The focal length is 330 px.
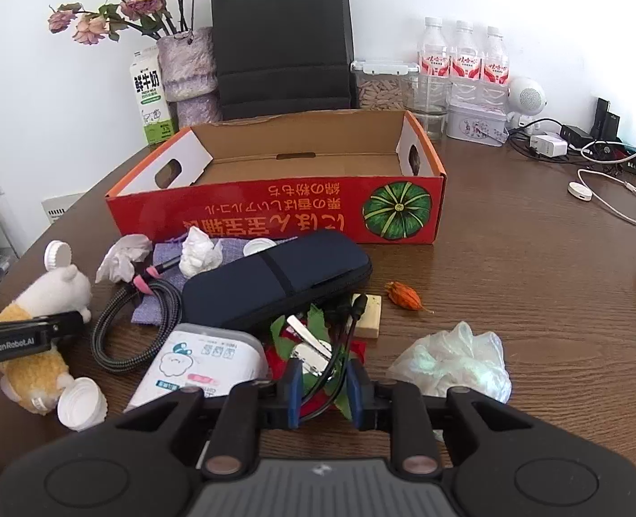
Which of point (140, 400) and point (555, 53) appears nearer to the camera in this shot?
point (140, 400)

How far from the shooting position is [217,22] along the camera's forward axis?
19.52 inches

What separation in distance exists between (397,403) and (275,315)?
142 mm

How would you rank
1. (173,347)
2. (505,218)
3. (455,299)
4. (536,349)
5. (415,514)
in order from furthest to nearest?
1. (505,218)
2. (455,299)
3. (536,349)
4. (173,347)
5. (415,514)

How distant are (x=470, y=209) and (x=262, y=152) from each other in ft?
0.995

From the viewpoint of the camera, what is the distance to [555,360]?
0.188m

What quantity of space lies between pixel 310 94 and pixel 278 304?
48.0 centimetres

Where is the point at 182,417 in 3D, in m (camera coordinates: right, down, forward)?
(-0.033, 0.038, 0.070)

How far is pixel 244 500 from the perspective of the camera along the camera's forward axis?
0.043 m

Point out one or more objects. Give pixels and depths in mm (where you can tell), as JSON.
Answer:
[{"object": "coiled black-and-white braided cable", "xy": [143, 323]}, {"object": "small cream block", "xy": [368, 316], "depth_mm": 224}, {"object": "dried orange pod", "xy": [406, 298], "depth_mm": 235}, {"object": "box", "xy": [278, 214], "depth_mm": 286}, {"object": "long dark navy zip case", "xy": [278, 277], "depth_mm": 227}, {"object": "white ribbed cap", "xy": [82, 402], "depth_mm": 174}]

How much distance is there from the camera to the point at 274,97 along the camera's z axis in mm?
577

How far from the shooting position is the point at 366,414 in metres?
0.088

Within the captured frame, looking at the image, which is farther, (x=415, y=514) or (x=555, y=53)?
(x=555, y=53)

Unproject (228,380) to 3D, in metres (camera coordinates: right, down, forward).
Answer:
(-0.046, 0.061, 0.158)

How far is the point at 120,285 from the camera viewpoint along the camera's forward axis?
29.1 cm

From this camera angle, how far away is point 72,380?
18.6cm

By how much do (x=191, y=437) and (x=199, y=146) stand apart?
0.478 metres

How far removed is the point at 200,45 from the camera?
53.4 centimetres
